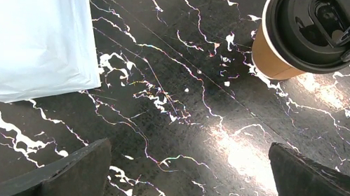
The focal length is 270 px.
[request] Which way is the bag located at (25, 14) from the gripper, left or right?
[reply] Left.
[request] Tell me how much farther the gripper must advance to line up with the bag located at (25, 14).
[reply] The bag located at (25, 14): 0.074 meters.
